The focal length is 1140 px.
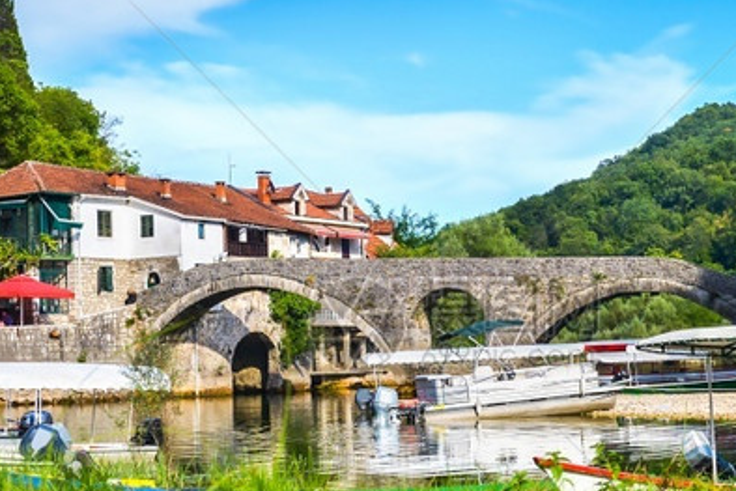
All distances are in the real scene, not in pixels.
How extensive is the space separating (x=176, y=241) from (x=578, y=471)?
41993 mm

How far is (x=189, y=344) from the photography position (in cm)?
4112

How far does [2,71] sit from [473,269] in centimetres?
2884

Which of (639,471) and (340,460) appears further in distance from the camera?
(340,460)

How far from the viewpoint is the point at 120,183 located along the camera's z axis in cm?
4785

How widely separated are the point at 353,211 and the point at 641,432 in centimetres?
4418

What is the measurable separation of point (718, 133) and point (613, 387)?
841 inches

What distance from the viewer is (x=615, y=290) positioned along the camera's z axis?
1497 inches

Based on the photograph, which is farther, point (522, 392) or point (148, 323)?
point (148, 323)

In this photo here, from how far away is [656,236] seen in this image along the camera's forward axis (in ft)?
182

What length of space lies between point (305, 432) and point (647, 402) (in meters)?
9.67

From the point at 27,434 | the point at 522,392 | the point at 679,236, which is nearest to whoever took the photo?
the point at 27,434

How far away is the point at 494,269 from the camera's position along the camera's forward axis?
130ft

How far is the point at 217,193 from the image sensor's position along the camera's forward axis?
181 feet

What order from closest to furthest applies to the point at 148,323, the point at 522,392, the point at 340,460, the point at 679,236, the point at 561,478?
the point at 561,478 → the point at 340,460 → the point at 522,392 → the point at 148,323 → the point at 679,236

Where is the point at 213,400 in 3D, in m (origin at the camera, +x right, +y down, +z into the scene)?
(-5.29, 5.39, 39.62)

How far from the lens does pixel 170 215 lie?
48647 millimetres

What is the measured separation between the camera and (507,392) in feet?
94.1

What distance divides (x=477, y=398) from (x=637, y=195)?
3002cm

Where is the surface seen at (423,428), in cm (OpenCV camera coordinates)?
(131, 434, 2674)

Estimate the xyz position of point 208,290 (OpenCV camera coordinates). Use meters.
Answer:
(-5.52, 1.60, 40.29)

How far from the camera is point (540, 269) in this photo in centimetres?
3891

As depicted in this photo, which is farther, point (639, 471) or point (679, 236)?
point (679, 236)
